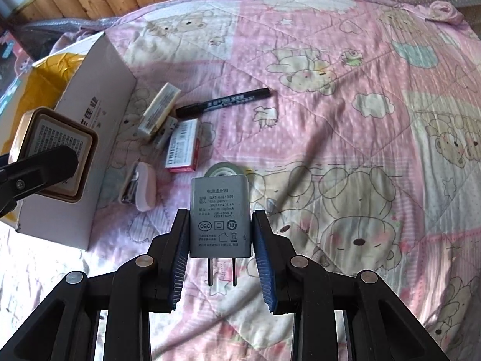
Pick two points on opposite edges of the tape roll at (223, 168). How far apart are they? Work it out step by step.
Real size ≈ 3.8 cm
Edge pixels: (207, 170), (239, 167)
Size in the image = √((239 - 207)² + (170 - 167)²) = 32 px
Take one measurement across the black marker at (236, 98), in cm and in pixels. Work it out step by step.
Real size ≈ 13.5 cm
Edge pixels: (176, 114), (269, 90)
Size in the image = √((269 - 176)² + (114 - 90)²) = 96 px
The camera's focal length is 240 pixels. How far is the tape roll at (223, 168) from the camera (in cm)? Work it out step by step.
Distance from the camera = focal length · real size / size in the image = 240 · 3.8 / 32 = 28.5 cm
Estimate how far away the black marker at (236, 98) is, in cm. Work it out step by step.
Distance from the camera = focal length · real size / size in the image = 240 · 13.5 / 96 = 33.8 cm
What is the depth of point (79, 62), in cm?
36.1
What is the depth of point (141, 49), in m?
0.449
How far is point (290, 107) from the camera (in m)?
0.296
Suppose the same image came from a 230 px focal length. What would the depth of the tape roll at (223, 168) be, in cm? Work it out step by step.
Distance from the camera = focal length · real size / size in the image = 230 · 3.8 / 32 = 27.3 cm
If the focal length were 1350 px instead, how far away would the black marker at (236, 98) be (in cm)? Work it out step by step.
Distance from the camera = focal length · real size / size in the image = 1350 · 13.5 / 96 = 189.8 cm
